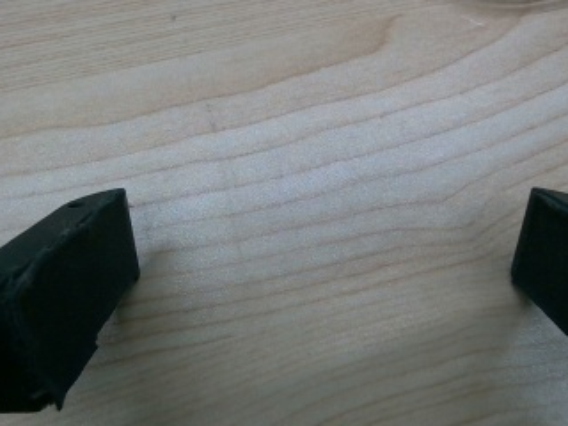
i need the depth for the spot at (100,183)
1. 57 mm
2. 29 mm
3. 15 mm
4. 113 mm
4.
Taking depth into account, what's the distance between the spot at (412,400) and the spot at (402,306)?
23 mm
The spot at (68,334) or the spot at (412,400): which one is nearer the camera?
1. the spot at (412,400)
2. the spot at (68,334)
2.
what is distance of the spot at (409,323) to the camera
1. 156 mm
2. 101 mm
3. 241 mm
2.
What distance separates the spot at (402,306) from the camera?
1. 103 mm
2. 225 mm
1.
